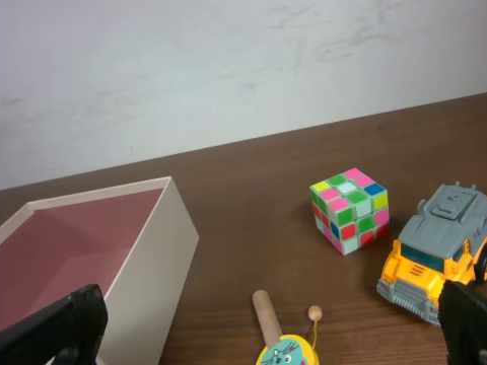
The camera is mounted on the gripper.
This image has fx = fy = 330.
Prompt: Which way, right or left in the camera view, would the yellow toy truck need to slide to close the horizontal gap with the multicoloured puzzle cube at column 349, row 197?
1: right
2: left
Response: 2

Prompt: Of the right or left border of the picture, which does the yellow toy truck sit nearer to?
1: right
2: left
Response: 1

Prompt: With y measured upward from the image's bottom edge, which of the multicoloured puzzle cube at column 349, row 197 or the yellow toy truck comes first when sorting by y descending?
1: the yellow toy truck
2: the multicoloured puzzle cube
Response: 2

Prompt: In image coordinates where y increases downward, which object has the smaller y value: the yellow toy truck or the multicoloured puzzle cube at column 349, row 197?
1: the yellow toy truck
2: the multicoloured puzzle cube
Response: 2

